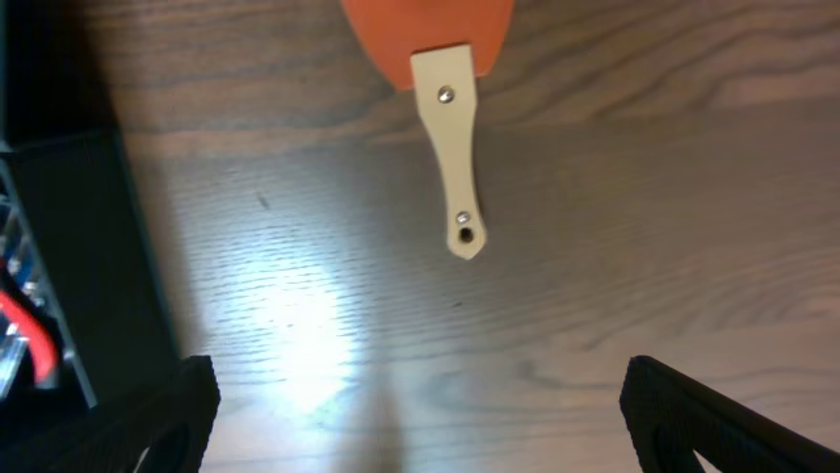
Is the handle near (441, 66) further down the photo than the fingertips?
No.
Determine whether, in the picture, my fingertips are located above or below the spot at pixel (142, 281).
The fingertips appear below the spot at pixel (142, 281) in the picture.
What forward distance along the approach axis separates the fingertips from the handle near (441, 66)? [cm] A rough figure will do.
Something like 18 centimeters.
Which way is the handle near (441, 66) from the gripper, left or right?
Pretty sure it's right.
